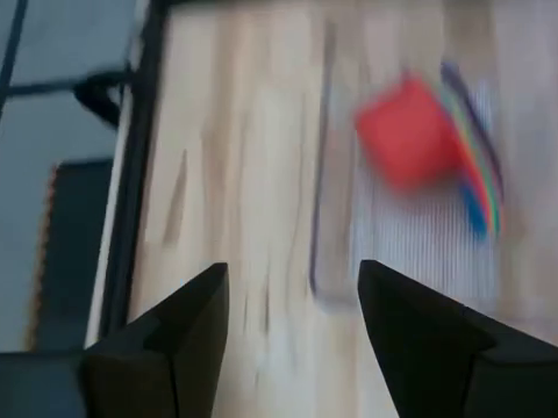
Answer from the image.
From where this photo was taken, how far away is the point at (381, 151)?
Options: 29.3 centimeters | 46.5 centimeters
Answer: 29.3 centimeters
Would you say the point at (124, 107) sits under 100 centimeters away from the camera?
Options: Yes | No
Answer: Yes
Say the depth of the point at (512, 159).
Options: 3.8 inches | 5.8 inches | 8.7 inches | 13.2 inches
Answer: 13.2 inches
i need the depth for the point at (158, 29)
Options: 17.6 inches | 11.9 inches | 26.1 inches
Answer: 17.6 inches
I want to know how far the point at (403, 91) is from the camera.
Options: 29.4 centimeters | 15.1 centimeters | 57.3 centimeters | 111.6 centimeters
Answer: 29.4 centimeters
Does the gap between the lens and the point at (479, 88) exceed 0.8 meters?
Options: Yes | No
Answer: No
